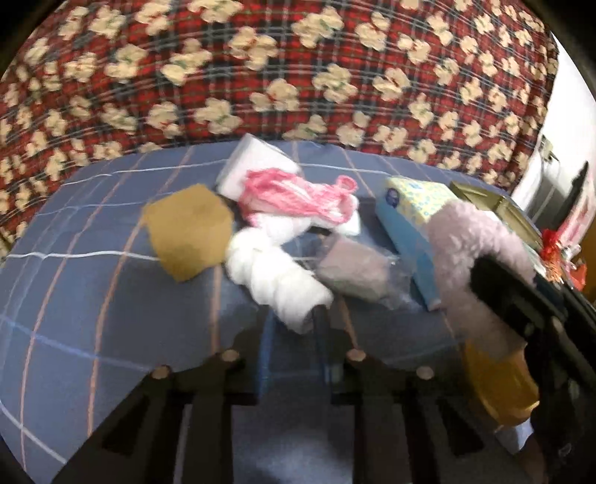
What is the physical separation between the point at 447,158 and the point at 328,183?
1.293 ft

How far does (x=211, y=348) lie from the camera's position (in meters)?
0.123

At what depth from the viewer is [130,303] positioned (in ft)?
0.432

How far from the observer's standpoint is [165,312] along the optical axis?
0.438ft

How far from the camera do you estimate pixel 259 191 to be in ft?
0.507

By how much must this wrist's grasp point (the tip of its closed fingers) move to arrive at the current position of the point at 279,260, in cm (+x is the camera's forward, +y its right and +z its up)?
(1.2, -0.7, 3.1)

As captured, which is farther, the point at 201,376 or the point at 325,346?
the point at 325,346

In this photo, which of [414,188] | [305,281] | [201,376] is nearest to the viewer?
[201,376]

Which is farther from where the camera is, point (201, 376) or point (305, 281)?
point (305, 281)

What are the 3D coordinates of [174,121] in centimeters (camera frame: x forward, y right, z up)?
(30.0, -19.9, 22.4)

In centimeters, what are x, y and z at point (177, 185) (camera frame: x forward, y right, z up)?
(25.0, -14.2, 8.6)

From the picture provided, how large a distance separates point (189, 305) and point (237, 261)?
1.79 inches

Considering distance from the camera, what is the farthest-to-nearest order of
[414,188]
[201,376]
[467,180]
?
[467,180]
[414,188]
[201,376]

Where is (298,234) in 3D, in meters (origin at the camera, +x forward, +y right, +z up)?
(0.201, 0.006, 0.018)

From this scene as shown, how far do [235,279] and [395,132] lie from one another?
43.1 centimetres

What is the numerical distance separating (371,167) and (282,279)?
11.93 inches

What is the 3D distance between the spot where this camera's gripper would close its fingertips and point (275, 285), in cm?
1.9

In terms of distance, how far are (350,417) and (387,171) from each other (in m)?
0.359

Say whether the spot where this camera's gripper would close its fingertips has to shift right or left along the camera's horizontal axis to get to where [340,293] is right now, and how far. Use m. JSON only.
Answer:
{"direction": "right", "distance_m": 0.036}

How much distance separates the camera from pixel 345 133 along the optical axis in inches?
14.82

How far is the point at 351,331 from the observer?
0.143 meters

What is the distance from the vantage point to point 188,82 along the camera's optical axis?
249mm

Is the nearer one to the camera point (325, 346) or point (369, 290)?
point (325, 346)

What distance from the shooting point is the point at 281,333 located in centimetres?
13.7

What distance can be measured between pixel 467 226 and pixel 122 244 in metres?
0.246

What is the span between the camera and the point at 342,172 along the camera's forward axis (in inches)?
12.37

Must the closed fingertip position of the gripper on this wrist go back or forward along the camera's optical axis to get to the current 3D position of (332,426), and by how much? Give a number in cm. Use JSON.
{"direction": "back", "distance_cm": 3.2}
